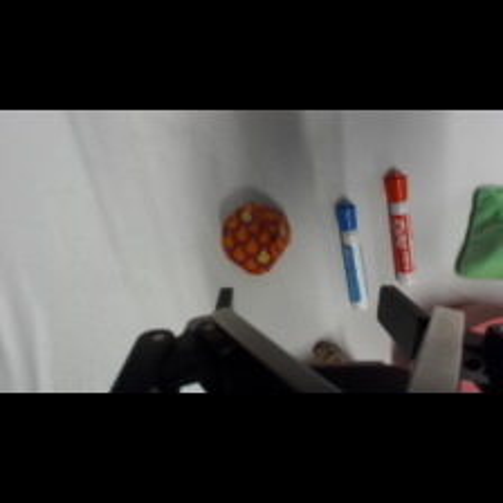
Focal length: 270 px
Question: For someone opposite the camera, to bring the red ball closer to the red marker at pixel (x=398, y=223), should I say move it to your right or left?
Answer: Left.

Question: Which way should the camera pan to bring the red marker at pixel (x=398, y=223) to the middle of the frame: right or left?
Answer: Right.

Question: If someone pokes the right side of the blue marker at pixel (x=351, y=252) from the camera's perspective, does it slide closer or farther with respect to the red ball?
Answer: Closer.

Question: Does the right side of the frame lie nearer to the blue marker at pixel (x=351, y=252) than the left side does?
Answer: Yes.

